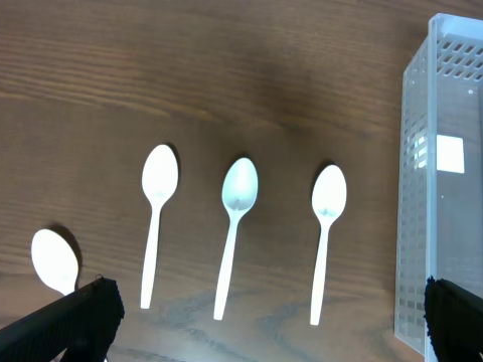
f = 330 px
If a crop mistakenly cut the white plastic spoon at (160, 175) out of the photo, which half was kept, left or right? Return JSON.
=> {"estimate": "right"}
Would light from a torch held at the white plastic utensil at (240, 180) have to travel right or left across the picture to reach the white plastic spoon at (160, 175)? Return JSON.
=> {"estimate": "left"}
